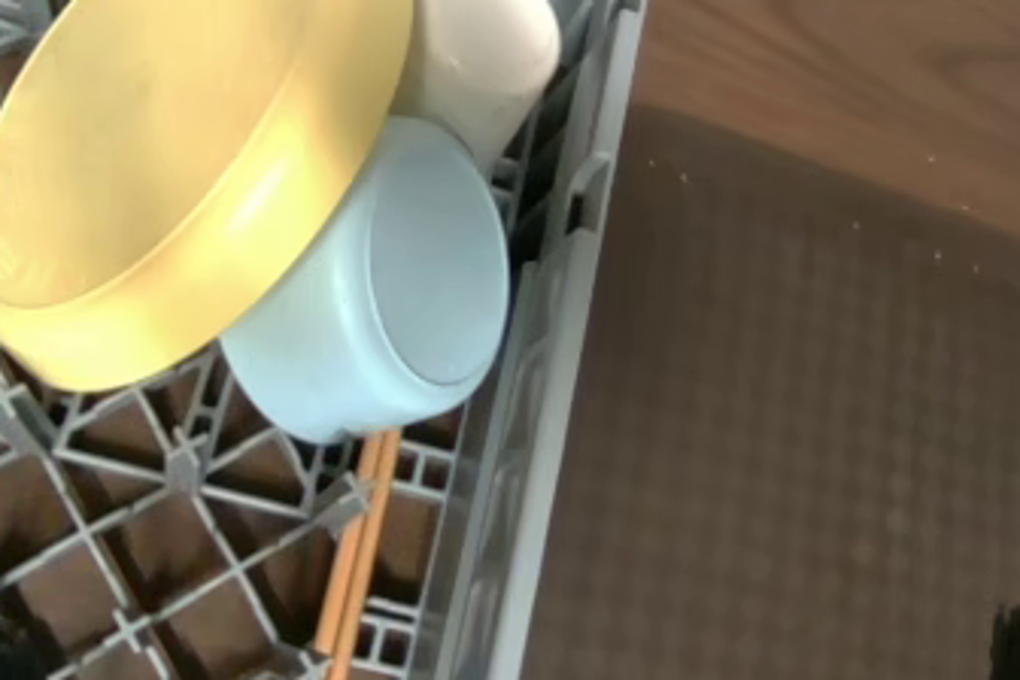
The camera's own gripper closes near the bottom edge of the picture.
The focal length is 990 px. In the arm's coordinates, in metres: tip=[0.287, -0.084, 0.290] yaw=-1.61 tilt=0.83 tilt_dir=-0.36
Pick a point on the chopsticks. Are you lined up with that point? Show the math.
Chopsticks: pixel (335, 651)
Spot straight below the gripper: (240, 643)
Error right in the image ≈ 0.031 m
Error up in the image ≈ -0.002 m
Image right, in the arm's axes = (cos(yaw), sin(yaw)) = (cos(-1.61), sin(-1.61)) = (-0.039, -0.999)
Image up, in the arm's axes = (-sin(yaw), cos(yaw)) = (0.999, -0.039)
Move = error right × image right + error up × image up = 0.031 × (-0.039, -0.999) + (-0.002) × (0.999, -0.039) = (-0.003, -0.031) m
Target = tip + move = (0.287, -0.084) + (-0.003, -0.031) = (0.284, -0.115) m
Distance to move = √((-0.003)² + (-0.031)²) = 0.031 m
Lined up (within 0.02 m)? 0.031 ≥ 0.02, so no
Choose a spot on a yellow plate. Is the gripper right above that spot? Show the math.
Yellow plate: pixel (183, 116)
Spot straight below the gripper: (240, 643)
Error right in the image ≈ -0.039 m
Error up in the image ≈ 0.140 m
Image right, in the arm's axes = (cos(yaw), sin(yaw)) = (cos(-1.61), sin(-1.61)) = (-0.039, -0.999)
Image up, in the arm's axes = (-sin(yaw), cos(yaw)) = (0.999, -0.039)
Move = error right × image right + error up × image up = -0.039 × (-0.039, -0.999) + 0.140 × (0.999, -0.039) = (0.141, 0.034) m
Target = tip + move = (0.287, -0.084) + (0.141, 0.034) = (0.428, -0.050) m
Distance to move = √(0.141² + 0.034²) = 0.145 m
Lined up (within 0.02 m)? 0.145 ≥ 0.02, so no
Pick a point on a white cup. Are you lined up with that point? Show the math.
White cup: pixel (484, 40)
Spot straight below the gripper: (240, 643)
Error right in the image ≈ 0.056 m
Error up in the image ≈ 0.201 m
Image right, in the arm's axes = (cos(yaw), sin(yaw)) = (cos(-1.61), sin(-1.61)) = (-0.039, -0.999)
Image up, in the arm's axes = (-sin(yaw), cos(yaw)) = (0.999, -0.039)
Move = error right × image right + error up × image up = 0.056 × (-0.039, -0.999) + 0.201 × (0.999, -0.039) = (0.199, -0.064) m
Target = tip + move = (0.287, -0.084) + (0.199, -0.064) = (0.486, -0.148) m
Distance to move = √(0.199² + (-0.064)²) = 0.209 m
Lined up (within 0.02 m)? 0.209 ≥ 0.02, so no
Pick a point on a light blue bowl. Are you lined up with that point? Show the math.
Light blue bowl: pixel (393, 302)
Spot straight below the gripper: (240, 643)
Error right in the image ≈ 0.029 m
Error up in the image ≈ 0.103 m
Image right, in the arm's axes = (cos(yaw), sin(yaw)) = (cos(-1.61), sin(-1.61)) = (-0.039, -0.999)
Image up, in the arm's axes = (-sin(yaw), cos(yaw)) = (0.999, -0.039)
Move = error right × image right + error up × image up = 0.029 × (-0.039, -0.999) + 0.103 × (0.999, -0.039) = (0.102, -0.033) m
Target = tip + move = (0.287, -0.084) + (0.102, -0.033) = (0.389, -0.117) m
Distance to move = √(0.102² + (-0.033)²) = 0.107 m
Lined up (within 0.02 m)? 0.107 ≥ 0.02, so no
